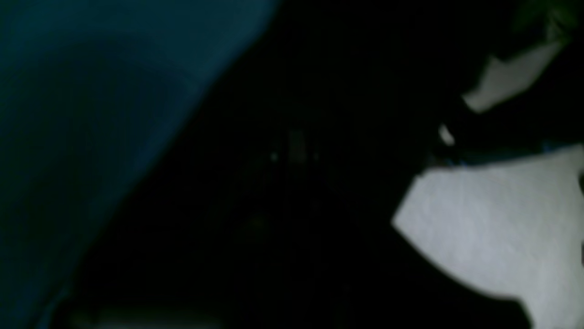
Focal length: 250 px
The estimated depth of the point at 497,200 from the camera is 1007 millimeters.
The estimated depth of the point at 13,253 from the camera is 168 millimeters.
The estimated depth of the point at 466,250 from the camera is 951 millimeters.
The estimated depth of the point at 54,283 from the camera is 168 millimeters.
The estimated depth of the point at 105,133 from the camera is 187 millimeters.
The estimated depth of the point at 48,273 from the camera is 169 millimeters.
